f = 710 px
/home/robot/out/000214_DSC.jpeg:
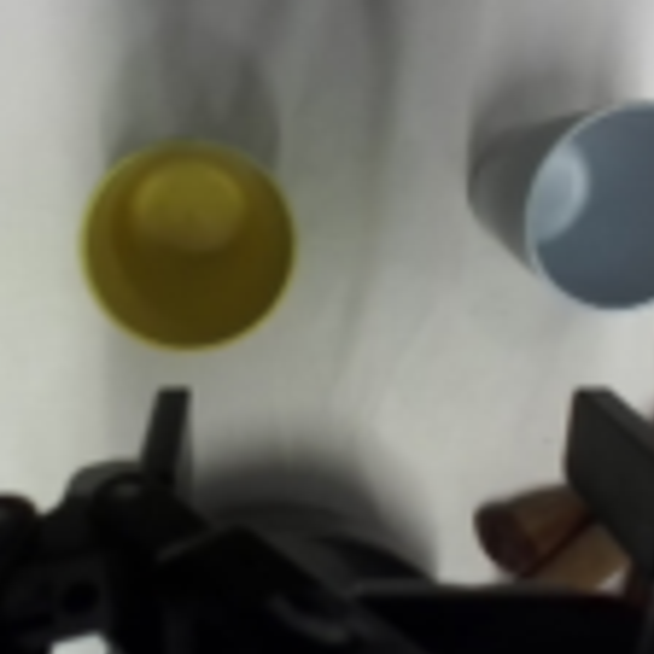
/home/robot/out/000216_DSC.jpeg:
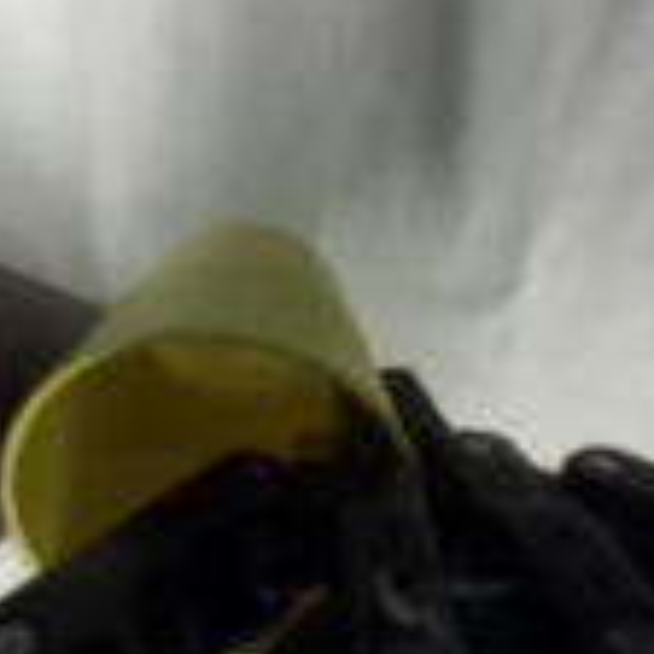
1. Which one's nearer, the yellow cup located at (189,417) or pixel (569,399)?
yellow cup located at (189,417)
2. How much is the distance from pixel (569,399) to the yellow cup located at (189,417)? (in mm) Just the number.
152
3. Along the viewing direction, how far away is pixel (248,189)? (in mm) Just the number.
246
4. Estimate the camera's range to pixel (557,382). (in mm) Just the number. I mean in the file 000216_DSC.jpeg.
272
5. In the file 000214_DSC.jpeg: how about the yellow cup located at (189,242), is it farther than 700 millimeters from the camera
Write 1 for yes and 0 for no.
0
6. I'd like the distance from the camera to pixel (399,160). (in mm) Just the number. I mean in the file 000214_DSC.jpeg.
336
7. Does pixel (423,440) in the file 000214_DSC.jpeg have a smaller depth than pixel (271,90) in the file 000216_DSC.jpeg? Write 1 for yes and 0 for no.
0
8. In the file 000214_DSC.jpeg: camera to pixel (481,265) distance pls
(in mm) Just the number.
357
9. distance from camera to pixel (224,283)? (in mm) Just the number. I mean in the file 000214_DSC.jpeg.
314
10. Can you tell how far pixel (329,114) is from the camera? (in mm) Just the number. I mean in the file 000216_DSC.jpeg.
242
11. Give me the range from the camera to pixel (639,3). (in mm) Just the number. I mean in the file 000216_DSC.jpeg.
242
